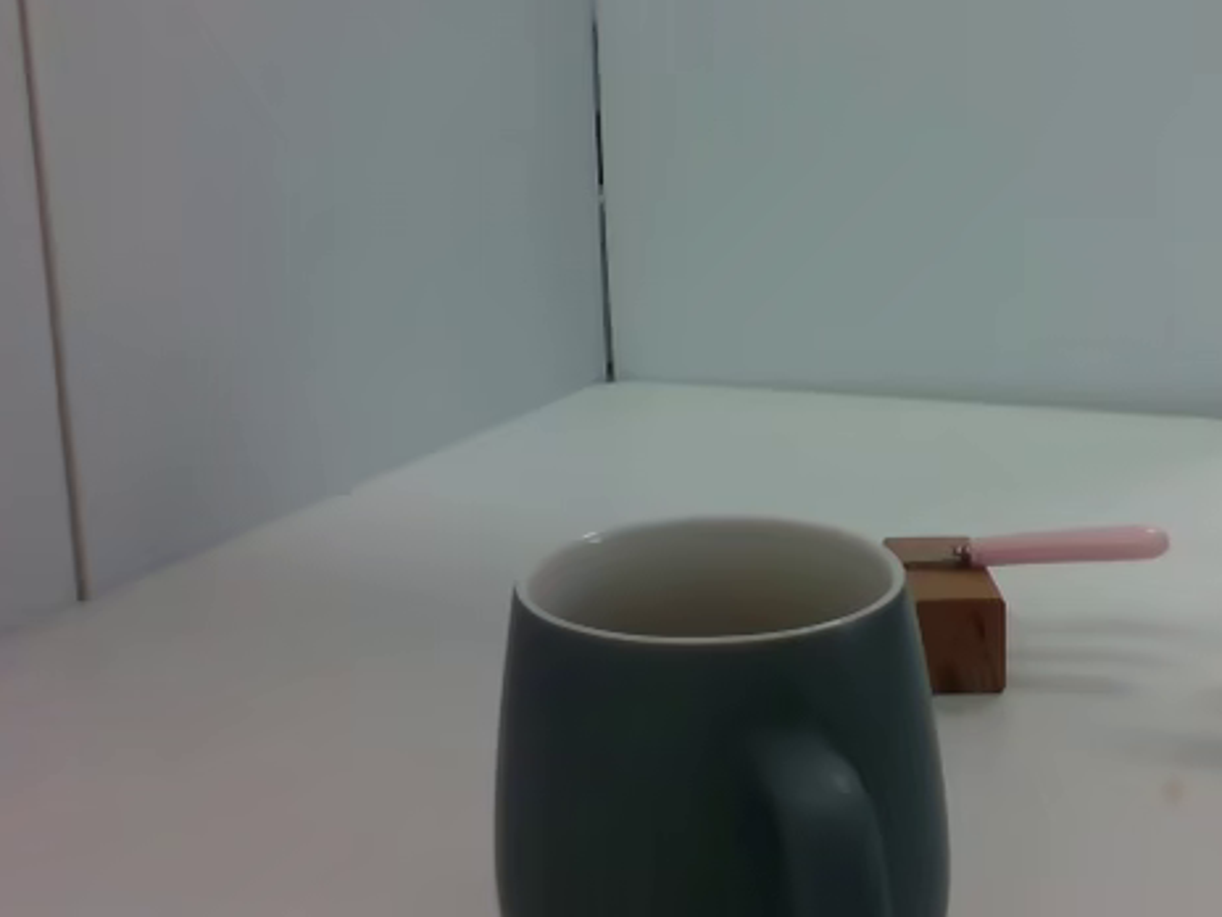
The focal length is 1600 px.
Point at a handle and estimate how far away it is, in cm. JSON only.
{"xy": [820, 799], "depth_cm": 27.0}
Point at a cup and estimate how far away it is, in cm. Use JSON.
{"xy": [720, 747], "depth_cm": 28.3}
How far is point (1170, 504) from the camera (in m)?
0.656
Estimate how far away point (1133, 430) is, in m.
0.774
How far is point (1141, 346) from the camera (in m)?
0.811
